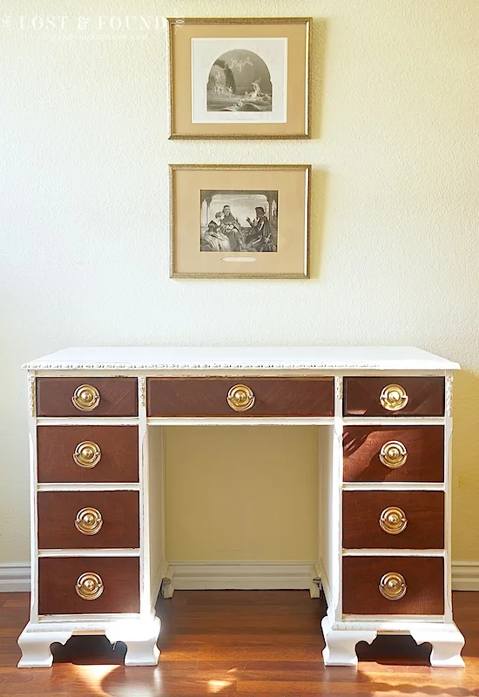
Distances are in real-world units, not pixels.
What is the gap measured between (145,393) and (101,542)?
515 millimetres

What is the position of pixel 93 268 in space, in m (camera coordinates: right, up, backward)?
(-0.60, 0.33, -2.62)

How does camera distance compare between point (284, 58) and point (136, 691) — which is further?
point (284, 58)

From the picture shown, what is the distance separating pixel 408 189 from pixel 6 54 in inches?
66.9

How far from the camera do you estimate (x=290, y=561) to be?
2.68m

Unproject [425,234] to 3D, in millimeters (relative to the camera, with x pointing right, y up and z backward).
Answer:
(755, 462, -2594)

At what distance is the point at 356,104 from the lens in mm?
2559

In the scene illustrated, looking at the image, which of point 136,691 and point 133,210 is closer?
point 136,691

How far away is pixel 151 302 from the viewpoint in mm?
2629

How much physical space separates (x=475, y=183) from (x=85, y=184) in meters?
1.57

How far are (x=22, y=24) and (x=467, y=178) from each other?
6.17ft

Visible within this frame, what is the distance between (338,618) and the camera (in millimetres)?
2105

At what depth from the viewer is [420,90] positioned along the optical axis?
100 inches

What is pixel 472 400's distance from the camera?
8.65 feet

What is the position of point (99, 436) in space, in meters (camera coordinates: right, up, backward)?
(-0.46, -0.29, -2.10)

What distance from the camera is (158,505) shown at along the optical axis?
2.50 meters

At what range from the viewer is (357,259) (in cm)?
261

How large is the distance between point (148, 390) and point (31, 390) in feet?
1.25

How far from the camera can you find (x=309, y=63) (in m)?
2.52

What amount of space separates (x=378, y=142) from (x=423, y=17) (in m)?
0.51

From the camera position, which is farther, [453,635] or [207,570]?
[207,570]
